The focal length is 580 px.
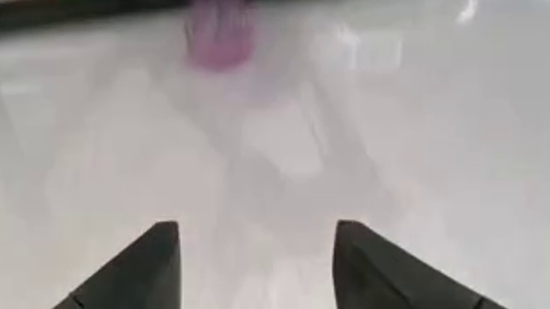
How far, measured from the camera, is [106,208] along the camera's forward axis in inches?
17.19

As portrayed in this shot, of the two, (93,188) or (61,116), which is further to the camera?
(61,116)

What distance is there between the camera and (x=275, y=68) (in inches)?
22.85

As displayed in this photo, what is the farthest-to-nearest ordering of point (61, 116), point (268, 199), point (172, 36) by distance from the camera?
point (172, 36)
point (61, 116)
point (268, 199)

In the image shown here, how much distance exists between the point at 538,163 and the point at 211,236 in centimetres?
25.1

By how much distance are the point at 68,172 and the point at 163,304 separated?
422 millimetres

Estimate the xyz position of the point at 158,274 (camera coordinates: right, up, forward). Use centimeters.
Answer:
(-1.6, -1.7, 7.8)

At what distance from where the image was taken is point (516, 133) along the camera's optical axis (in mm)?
485

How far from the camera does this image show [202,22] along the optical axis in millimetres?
547

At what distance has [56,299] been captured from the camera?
371mm

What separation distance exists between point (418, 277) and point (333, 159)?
1.270ft

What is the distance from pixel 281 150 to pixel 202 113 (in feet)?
0.30

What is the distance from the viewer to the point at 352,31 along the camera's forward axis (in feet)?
2.06

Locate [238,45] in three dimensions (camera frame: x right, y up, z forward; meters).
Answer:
(-0.038, 0.108, 0.570)

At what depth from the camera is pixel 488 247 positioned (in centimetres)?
39.6

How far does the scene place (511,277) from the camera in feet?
1.24

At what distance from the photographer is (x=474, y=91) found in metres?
0.53

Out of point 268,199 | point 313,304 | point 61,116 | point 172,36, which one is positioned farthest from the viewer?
point 172,36

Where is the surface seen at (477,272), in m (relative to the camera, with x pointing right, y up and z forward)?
(0.126, -0.074, 0.380)

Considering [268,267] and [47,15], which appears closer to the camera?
[268,267]

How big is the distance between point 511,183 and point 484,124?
7.1 centimetres

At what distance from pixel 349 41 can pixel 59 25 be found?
0.35 meters
